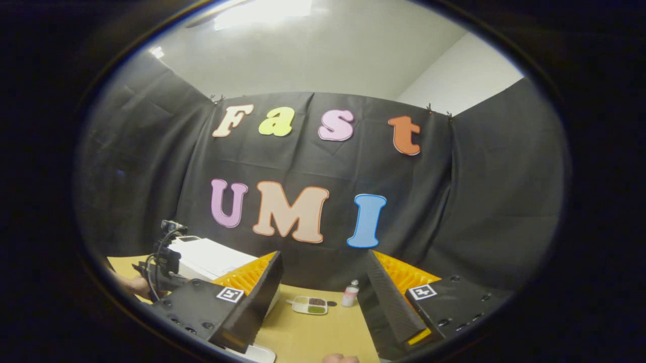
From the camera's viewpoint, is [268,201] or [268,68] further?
[268,68]

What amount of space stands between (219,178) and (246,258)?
0.56 metres

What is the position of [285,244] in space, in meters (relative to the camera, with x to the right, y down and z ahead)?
(-0.191, 0.336, 0.737)

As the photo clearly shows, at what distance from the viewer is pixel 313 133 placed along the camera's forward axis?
0.82 m

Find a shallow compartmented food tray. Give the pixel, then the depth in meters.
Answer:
(308, 305), 0.526 meters

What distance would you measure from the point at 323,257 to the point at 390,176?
1.856 feet

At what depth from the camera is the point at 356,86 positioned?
5.651 feet

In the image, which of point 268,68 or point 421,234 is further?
point 268,68

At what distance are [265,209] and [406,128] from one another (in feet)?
2.99

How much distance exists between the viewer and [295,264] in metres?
0.72

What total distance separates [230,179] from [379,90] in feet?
6.82

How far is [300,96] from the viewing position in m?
0.85

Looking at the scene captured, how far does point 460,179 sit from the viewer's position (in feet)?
2.04

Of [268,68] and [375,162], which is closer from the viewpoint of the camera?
[375,162]

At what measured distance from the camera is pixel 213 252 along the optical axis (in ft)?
1.55

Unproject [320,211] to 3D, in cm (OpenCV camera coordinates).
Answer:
(-1.9, 14.1, 75.2)

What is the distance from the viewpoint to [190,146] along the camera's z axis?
82.8 cm

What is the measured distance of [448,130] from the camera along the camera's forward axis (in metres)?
0.74
